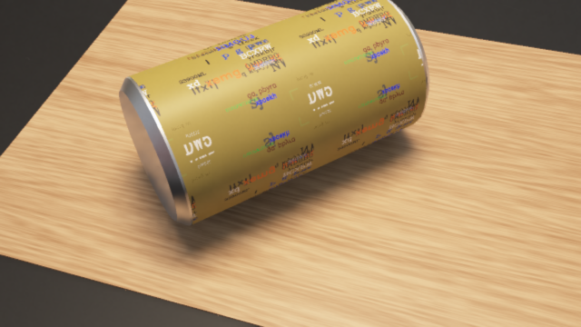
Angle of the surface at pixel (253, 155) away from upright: 18°
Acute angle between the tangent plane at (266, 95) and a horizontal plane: 36°
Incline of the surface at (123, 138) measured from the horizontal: 0°
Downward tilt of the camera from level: 48°
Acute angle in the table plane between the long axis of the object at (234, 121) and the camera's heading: 62°
